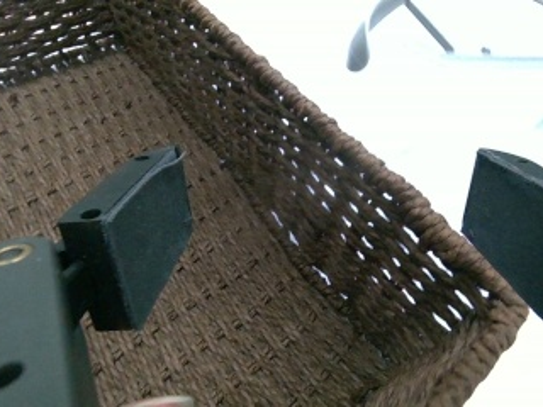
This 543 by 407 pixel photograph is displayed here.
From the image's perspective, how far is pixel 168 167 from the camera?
0.307ft

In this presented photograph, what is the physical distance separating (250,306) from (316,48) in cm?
29.0

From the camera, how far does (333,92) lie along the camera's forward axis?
349 millimetres

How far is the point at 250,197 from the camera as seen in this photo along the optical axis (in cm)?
26.6

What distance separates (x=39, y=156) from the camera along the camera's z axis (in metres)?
0.28

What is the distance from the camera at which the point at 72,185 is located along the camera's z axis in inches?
10.56

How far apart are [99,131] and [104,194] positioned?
24.8 centimetres

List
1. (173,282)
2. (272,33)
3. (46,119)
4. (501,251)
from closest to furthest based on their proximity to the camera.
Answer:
(501,251) → (173,282) → (46,119) → (272,33)

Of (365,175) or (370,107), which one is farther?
(370,107)

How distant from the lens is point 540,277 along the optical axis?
0.237 feet

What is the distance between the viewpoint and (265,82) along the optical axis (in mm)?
172

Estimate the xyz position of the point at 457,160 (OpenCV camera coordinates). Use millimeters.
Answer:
(163, -38, 307)

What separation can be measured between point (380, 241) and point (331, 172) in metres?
0.04

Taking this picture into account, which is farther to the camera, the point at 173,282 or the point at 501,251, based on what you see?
the point at 173,282

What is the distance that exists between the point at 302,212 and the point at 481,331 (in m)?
0.12

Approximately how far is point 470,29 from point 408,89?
0.18 meters

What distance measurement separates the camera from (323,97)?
13.50 inches

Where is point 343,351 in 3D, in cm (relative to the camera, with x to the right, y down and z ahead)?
(4.2, 8.6, 20.8)

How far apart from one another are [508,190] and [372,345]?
0.16 metres

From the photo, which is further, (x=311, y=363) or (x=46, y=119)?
(x=46, y=119)

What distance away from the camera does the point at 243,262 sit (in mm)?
240

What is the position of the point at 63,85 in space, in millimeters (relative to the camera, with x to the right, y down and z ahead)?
(-175, -100, 326)

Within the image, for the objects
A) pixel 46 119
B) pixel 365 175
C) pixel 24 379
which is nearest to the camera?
pixel 24 379
